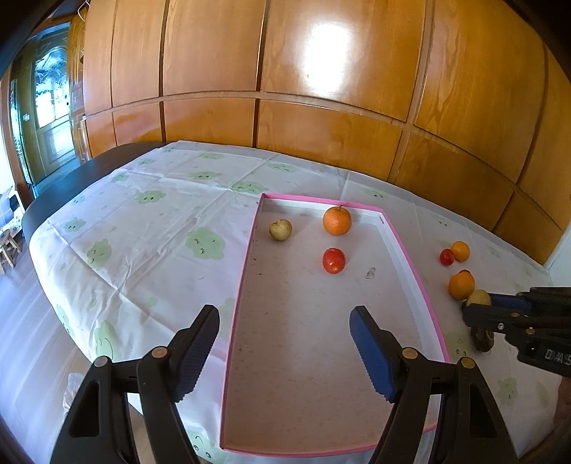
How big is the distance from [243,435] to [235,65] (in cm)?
69.9

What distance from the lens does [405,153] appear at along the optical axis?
0.439 meters

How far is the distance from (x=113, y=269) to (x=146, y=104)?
71.5 cm

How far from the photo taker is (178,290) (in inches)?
8.08

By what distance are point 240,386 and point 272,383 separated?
2.5 centimetres

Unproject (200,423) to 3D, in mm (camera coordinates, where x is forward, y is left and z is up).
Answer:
(118, 63, -132)

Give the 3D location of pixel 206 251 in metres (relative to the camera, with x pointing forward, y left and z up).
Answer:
(0.252, 0.093, -0.003)

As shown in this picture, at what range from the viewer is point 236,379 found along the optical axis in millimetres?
147

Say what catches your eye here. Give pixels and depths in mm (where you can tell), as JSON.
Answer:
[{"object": "red tomato", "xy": [334, 261], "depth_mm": 228}, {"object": "dark brown wrinkled fruit", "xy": [483, 341]}, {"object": "pink-rimmed tray", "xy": [357, 297], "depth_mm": 219}, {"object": "pale green fruit", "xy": [280, 230], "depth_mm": 257}, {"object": "yellow-green round fruit", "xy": [479, 297]}, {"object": "doorway", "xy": [50, 107]}]

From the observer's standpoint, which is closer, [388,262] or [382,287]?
[382,287]

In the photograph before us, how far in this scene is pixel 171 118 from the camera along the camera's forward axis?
575 mm

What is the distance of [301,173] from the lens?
440 millimetres

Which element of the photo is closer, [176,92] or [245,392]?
[245,392]

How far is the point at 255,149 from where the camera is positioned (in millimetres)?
538

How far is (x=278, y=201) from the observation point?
1.011 ft

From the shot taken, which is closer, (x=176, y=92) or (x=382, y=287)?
(x=382, y=287)

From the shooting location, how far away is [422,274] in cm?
26.4

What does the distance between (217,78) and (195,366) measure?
2.175 feet
